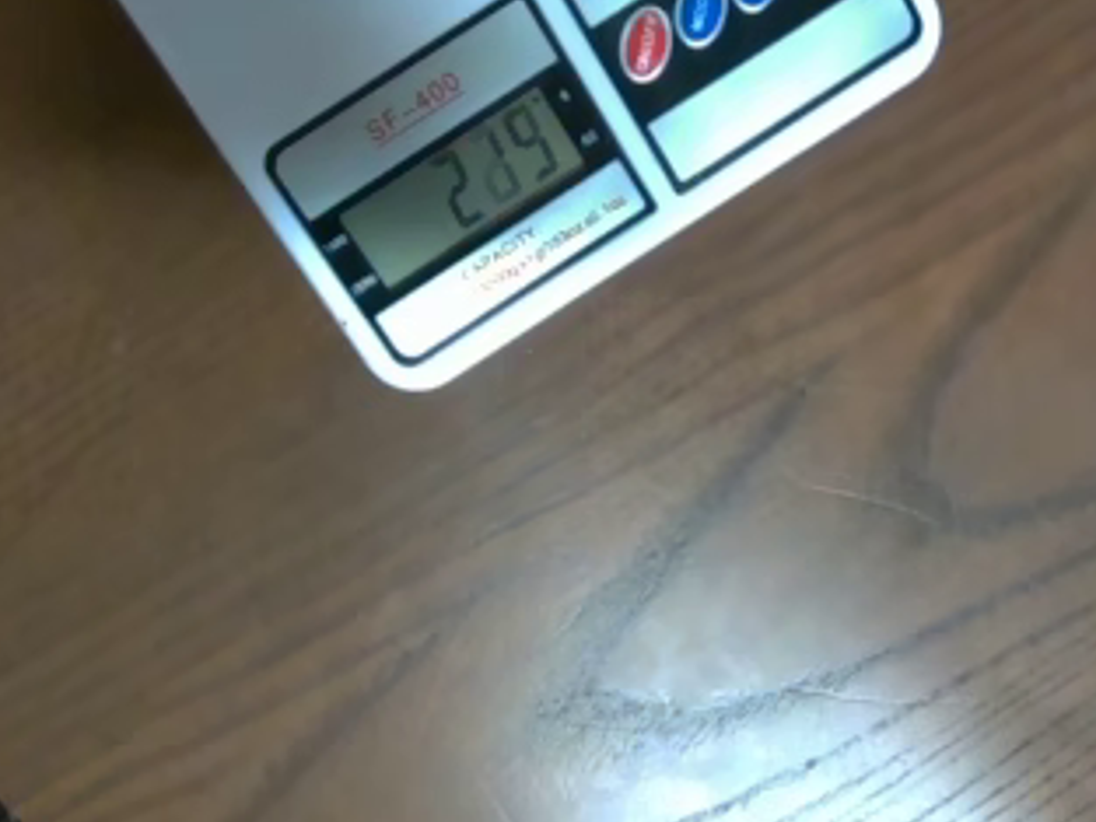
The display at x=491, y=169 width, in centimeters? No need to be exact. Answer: 2 centimeters
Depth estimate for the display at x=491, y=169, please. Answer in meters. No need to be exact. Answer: 0.25 meters
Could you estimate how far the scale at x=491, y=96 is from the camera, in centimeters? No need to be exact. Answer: 24 centimeters
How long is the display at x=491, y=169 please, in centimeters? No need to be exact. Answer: 5 centimeters
